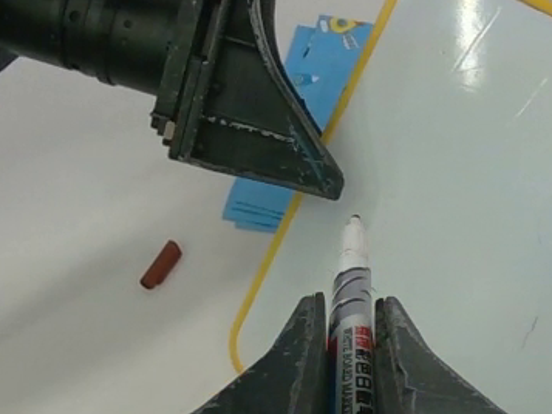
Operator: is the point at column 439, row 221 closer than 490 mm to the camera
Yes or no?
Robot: Yes.
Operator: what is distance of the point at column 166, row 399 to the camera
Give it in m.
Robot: Approximately 0.453 m.
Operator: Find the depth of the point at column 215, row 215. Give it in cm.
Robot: The depth is 55.9 cm.
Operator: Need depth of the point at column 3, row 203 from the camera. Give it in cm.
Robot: 58.6 cm.
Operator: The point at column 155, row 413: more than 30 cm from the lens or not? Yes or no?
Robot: Yes.
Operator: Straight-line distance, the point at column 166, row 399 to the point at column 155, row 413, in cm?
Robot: Best guess: 1.1 cm.
